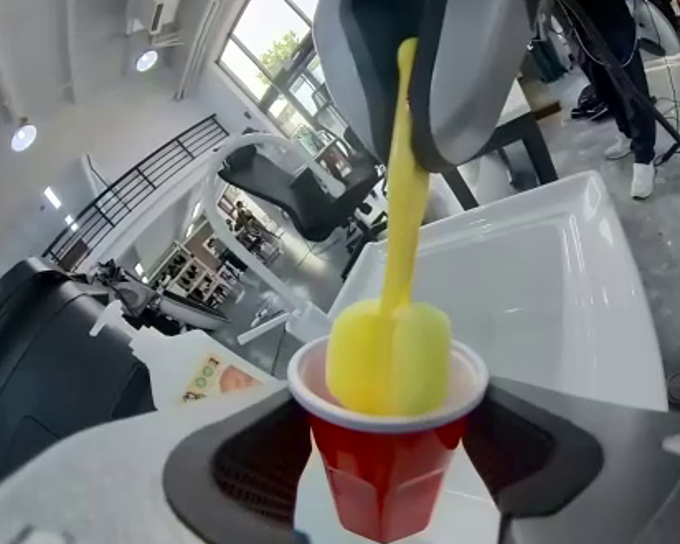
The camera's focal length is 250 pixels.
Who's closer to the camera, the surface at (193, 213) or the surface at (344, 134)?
surface at (344, 134)
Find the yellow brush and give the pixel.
(390, 347)
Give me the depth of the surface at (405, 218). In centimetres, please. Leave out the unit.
6.3
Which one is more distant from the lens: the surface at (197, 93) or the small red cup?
surface at (197, 93)
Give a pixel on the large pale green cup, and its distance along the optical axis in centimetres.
Not in the image.
